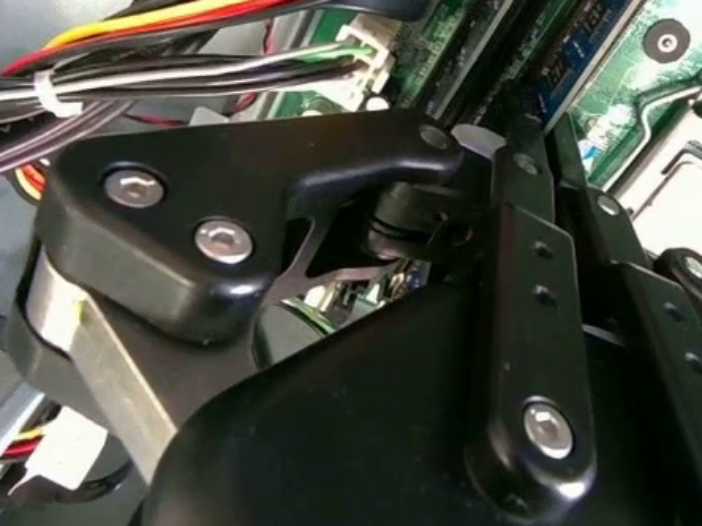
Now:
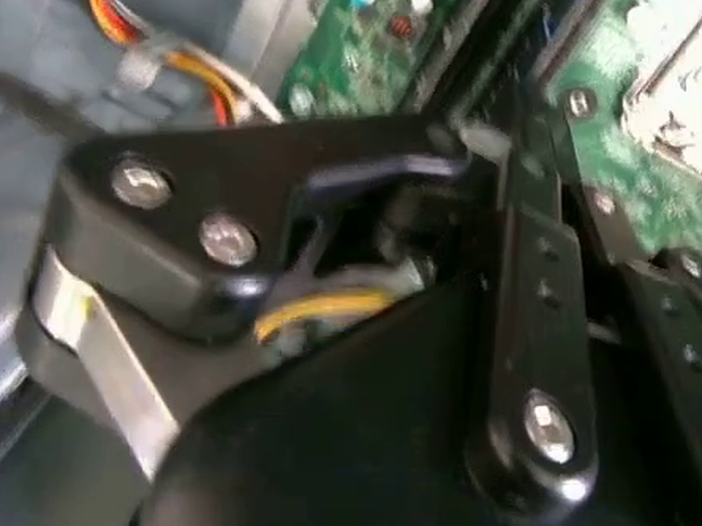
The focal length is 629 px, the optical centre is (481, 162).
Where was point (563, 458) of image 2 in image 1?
on the gripper
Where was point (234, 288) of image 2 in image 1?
on the gripper
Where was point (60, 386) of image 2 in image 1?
on the gripper
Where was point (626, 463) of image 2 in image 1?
on the gripper
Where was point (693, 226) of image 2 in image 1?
hidden
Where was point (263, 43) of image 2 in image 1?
hidden
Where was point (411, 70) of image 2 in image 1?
hidden
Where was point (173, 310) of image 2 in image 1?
on the gripper
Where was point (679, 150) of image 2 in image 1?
hidden
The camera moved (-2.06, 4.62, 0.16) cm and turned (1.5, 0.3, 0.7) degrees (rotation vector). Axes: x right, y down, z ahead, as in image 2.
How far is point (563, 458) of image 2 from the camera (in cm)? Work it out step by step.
In image 1: it moves with the camera, so can't triangulate
Depth by eye: about 6.3 cm
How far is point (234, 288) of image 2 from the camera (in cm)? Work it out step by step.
In image 1: it moves with the camera, so can't triangulate
Depth by eye: about 6.9 cm
